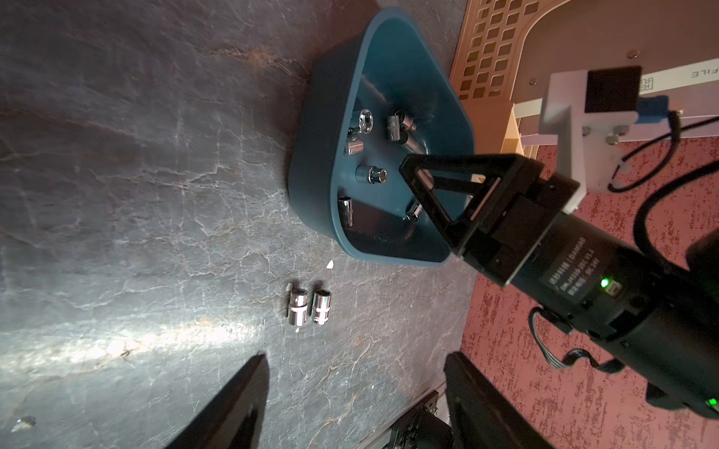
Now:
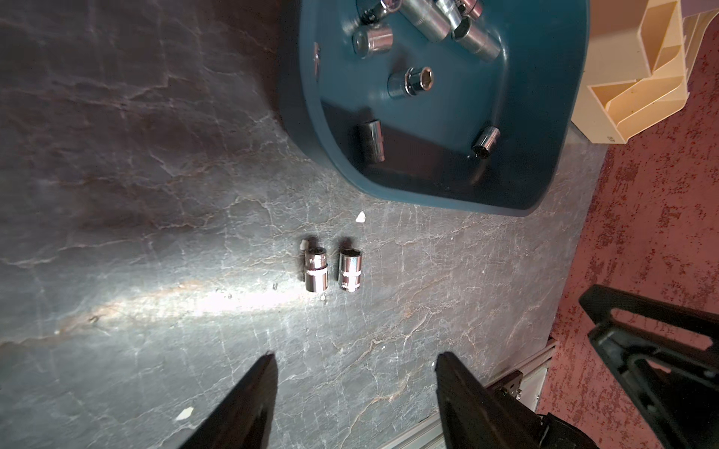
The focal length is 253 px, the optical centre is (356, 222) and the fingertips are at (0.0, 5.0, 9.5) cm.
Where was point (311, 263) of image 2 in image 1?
[295, 302]
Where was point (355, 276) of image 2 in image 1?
[325, 312]
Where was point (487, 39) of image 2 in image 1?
[418, 145]
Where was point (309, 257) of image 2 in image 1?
[294, 297]
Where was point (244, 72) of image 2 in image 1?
[267, 163]
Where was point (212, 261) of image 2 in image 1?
[222, 301]
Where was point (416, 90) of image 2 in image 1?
[375, 181]
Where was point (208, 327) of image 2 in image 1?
[210, 358]
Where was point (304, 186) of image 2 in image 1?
[294, 241]
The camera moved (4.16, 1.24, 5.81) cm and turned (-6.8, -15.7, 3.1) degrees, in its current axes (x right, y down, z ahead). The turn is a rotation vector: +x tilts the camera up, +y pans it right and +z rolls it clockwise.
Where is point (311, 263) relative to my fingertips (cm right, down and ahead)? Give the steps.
Match in image 1: (295, 302)
Lens distortion: small
Corrected for the turn = (295, 302) rotated by (6.8, 15.7, -3.1) degrees = (370, 269)
Parallax in x = 370 - 311 = 59 px
Pixels from centre = 370 - 356 = 14 px
Depth = (focal length * move right - pixels from centre * move ahead) / parallax = (253 * 4.16 - 14 * 5.81) / 59 = (1052.48 - 81.34) / 59 = 971.14 / 59 = 16.5 cm
Right of the camera ≈ -2.9 cm
Down from the camera ≈ 2.5 cm
From the fingertips = (right, down, depth) - fingertips = (-2.9, 2.5, 16.5) - (0.0, 5.0, 9.5) = (-2.9, -2.5, 7.0) cm
Would closing now pinch that exact spot? no
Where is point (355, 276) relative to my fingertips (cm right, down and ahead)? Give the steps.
Match in image 1: (325, 312)
Lens distortion: small
Corrected for the turn = (325, 312) rotated by (6.8, 15.7, -3.1) degrees = (399, 279)
Parallax in x = 399 - 355 = 44 px
Pixels from centre = 399 - 356 = 43 px
Depth = (focal length * move right - pixels from centre * move ahead) / parallax = (253 * 4.16 - 43 * 5.81) / 44 = (1052.48 - 249.83) / 44 = 802.65 / 44 = 18.2 cm
Right of the camera ≈ 0.0 cm
Down from the camera ≈ 3.6 cm
From the fingertips = (right, down, depth) - fingertips = (0.0, 3.6, 18.2) - (0.0, 5.0, 9.5) = (0.0, -1.4, 8.7) cm
Would closing now pinch that exact spot? no
